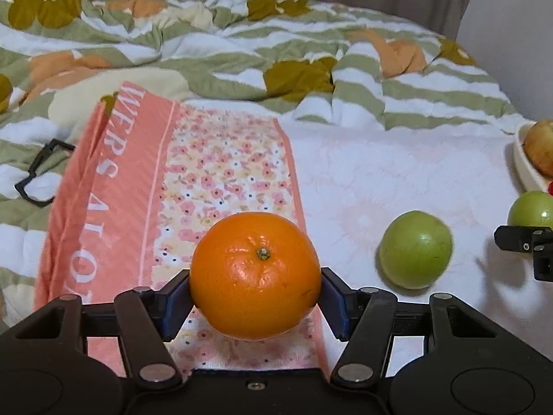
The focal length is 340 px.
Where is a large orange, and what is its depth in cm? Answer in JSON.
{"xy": [255, 272], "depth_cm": 12.3}
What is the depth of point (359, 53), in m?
0.733
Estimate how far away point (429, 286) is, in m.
0.221
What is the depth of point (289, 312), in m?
0.124
